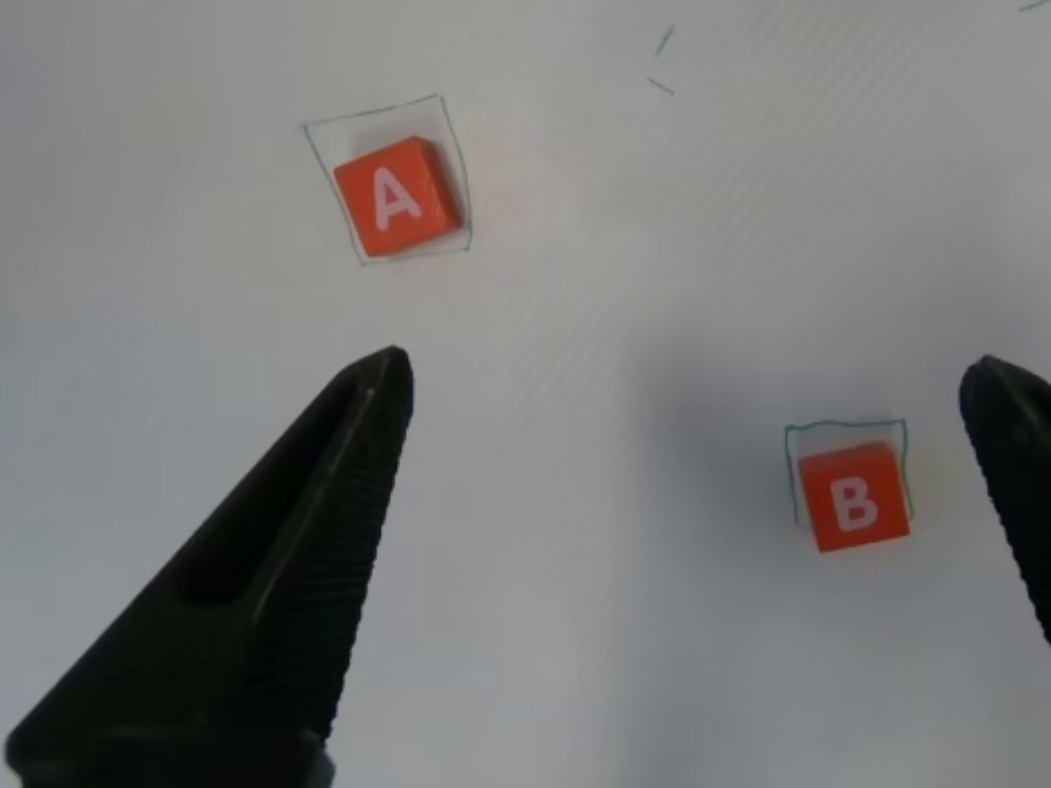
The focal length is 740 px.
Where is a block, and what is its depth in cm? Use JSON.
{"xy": [393, 182], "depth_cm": 22.9}
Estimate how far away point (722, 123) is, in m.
0.229
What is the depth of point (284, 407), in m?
0.266
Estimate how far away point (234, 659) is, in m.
0.069
